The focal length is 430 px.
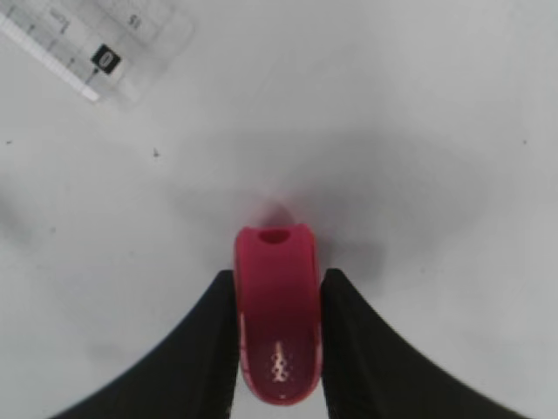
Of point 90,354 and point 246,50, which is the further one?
point 90,354

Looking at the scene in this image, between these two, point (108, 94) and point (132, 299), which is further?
point (132, 299)

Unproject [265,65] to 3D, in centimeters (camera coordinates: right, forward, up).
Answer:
(-0.4, 10.8, 3.2)

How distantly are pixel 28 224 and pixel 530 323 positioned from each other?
0.156 m

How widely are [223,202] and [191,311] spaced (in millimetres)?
35

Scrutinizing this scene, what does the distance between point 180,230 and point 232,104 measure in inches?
1.56

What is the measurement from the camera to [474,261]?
0.131 meters

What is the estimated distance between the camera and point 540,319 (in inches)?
5.50

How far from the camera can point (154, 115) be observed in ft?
0.365

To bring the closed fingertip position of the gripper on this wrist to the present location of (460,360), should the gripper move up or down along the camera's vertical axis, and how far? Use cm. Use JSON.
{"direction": "down", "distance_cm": 3.0}

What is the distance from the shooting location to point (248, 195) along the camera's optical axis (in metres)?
0.120

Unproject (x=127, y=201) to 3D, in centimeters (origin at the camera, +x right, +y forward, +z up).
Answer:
(-4.2, 11.9, -0.2)

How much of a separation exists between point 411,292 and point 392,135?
51 mm

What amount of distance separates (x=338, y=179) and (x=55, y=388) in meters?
0.115

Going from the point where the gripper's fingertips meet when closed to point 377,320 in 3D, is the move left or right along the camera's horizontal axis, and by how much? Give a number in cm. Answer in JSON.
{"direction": "right", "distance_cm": 2.1}

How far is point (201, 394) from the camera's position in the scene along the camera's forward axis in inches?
2.66

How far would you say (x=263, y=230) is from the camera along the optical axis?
107 millimetres

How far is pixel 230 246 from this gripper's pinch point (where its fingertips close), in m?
0.017

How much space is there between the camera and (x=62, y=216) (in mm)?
120

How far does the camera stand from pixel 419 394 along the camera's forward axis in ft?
0.211

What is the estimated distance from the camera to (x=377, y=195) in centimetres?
12.2

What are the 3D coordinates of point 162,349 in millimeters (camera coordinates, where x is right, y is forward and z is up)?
(-22, 80, -29)

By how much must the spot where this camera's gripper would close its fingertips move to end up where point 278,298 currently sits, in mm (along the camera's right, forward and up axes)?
(1, -23, 1)

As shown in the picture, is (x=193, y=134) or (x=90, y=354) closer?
(x=193, y=134)

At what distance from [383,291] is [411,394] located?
0.070 metres
